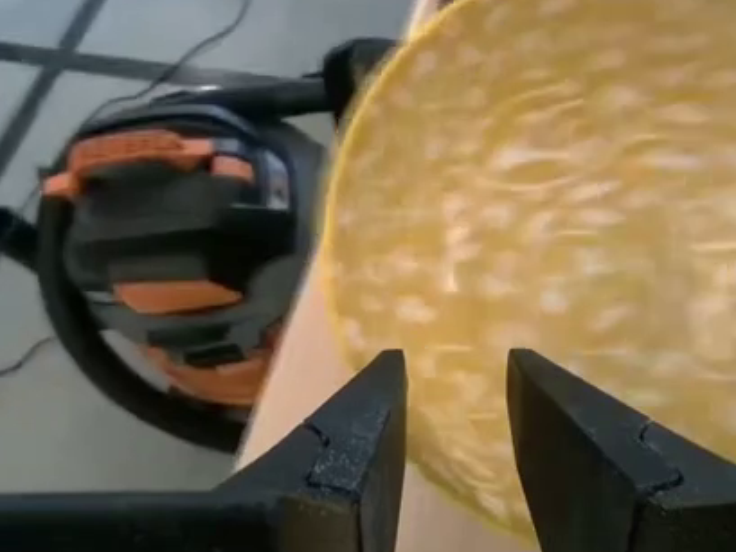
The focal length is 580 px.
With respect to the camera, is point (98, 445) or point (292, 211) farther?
point (98, 445)

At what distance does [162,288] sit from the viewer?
2.744ft

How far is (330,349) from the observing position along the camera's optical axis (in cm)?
24.4

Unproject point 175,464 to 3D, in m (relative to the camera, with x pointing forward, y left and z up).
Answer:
(1.217, 0.394, -0.389)

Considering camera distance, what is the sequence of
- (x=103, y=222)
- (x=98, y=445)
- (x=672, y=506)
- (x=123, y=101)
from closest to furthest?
(x=672, y=506) → (x=103, y=222) → (x=98, y=445) → (x=123, y=101)

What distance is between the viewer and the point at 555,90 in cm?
14.2

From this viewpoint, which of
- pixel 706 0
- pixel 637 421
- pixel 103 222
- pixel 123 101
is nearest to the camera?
pixel 637 421

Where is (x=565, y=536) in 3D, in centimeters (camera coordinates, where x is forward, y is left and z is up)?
(7.6, -2.7, -3.5)

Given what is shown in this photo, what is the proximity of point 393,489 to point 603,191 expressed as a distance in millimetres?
98

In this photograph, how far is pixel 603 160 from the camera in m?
0.144

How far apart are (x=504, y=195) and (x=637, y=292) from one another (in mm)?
41

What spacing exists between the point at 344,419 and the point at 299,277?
81.2 centimetres

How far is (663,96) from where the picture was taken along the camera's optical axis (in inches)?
5.42

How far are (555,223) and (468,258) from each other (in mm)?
24

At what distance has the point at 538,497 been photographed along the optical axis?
86mm

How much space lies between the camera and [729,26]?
0.129 metres

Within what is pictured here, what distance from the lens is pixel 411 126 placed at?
0.140 m

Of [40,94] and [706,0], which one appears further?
[40,94]

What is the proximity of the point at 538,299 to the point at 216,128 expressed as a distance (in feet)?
2.641

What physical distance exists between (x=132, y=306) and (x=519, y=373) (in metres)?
0.864

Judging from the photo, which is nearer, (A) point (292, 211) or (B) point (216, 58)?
(A) point (292, 211)

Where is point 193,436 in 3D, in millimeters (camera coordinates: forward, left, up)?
(1042, 306, -282)

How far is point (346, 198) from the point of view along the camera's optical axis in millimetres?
135
